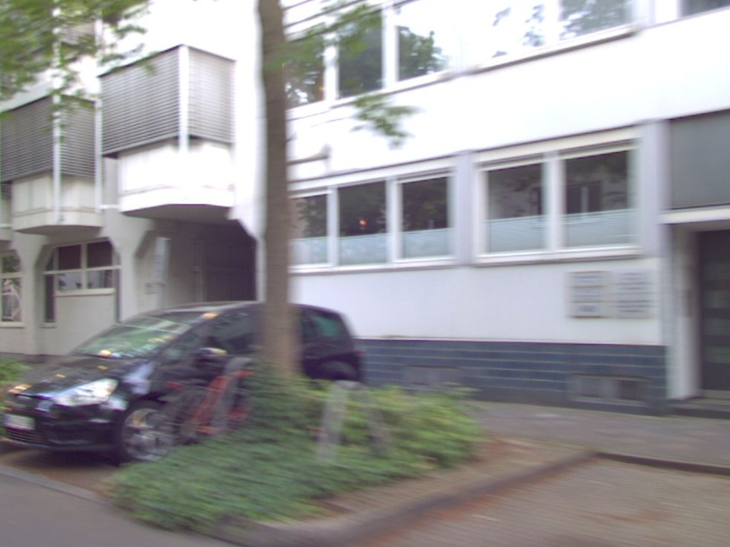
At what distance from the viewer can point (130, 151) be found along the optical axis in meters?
15.6

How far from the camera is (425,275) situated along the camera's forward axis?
1234cm

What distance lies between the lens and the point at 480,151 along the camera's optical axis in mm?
11782

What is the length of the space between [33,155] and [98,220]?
209cm

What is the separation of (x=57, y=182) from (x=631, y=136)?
1263 cm

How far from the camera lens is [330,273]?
13.7 m

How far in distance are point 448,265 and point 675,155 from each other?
360cm

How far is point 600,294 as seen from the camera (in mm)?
10520

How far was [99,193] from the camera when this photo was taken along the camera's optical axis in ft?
60.0

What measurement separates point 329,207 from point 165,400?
7.61 metres

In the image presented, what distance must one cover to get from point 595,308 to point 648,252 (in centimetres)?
99

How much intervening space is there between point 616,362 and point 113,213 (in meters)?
12.3

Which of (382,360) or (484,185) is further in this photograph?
(382,360)

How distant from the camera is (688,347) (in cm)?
1046

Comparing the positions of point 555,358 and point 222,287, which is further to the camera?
point 222,287

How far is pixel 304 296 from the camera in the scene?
13.9 metres

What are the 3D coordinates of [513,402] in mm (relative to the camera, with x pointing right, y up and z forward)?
(2129, -1809, 11290)

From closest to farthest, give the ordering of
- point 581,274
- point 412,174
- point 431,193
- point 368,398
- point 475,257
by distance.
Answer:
1. point 368,398
2. point 581,274
3. point 475,257
4. point 412,174
5. point 431,193

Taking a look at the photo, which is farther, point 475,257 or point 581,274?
point 475,257

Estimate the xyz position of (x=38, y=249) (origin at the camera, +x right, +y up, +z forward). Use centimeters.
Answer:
(-869, 63, 2019)

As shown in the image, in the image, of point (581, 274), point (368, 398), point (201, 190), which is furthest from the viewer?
point (201, 190)

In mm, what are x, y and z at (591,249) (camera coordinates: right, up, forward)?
(3060, 321, 10760)

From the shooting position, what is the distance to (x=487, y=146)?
38.4ft
